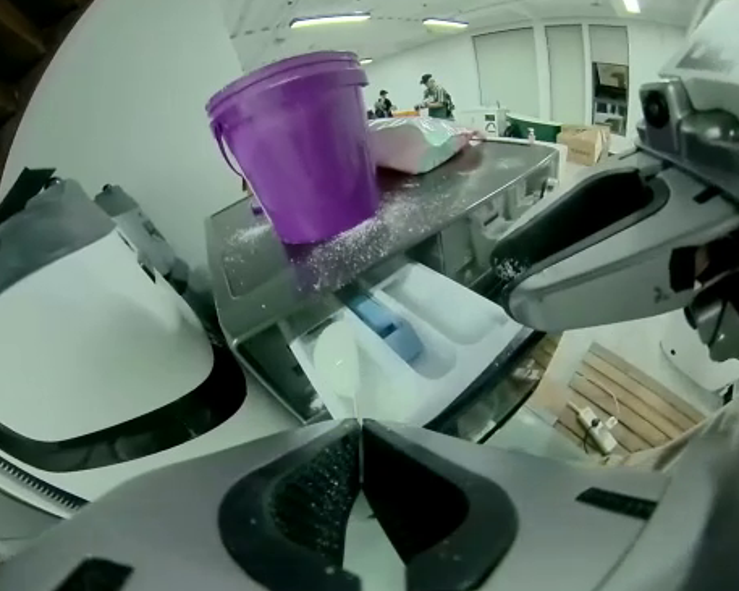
Give an estimate of the distance between the point at (288, 268) and the point at (172, 330). I need it in millimetres. Just the number.
281
What's the camera depth reading for the point at (288, 268) (millimetres)? Just the number.
223
How do the point at (165, 409) and the point at (209, 430) compare, which is closer to the camera?
point at (165, 409)
For this image, is the point at (304, 404) less than 320 millimetres away from the camera?
yes
How far into the scene is the point at (267, 302), counting from the camera (millimetres)? Just the number.
191
Can you tell how far the point at (367, 197) is from the camera (millimetres)? Just the number.
255
what is distance of the point at (172, 330) to the camera
I need it in millimetres. Just the number.
331
